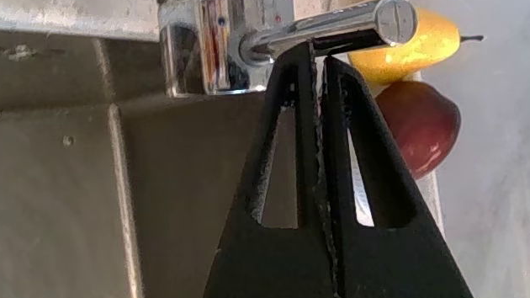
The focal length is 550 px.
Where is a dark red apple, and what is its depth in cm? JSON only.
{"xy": [421, 114], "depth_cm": 45.7}
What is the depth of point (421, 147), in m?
0.450
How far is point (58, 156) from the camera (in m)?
0.481
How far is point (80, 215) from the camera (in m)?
0.495
